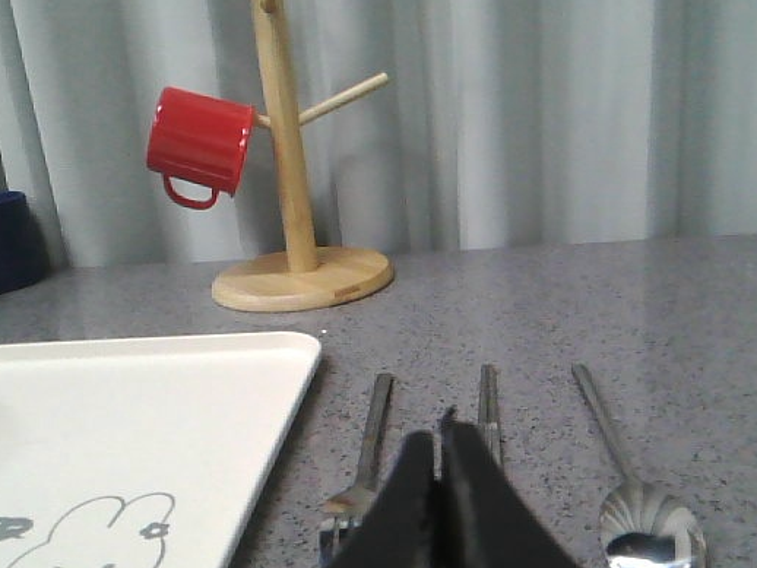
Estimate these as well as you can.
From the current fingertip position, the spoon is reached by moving 3.0 in to the right, 4.2 in down and 4.5 in forward.
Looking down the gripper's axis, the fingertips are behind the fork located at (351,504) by 5.2 in.
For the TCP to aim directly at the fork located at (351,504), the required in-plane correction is 1.3 in to the left and 4.2 in down.
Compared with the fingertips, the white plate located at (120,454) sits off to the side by 6.2 in to the left.
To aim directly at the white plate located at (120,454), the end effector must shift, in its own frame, down.
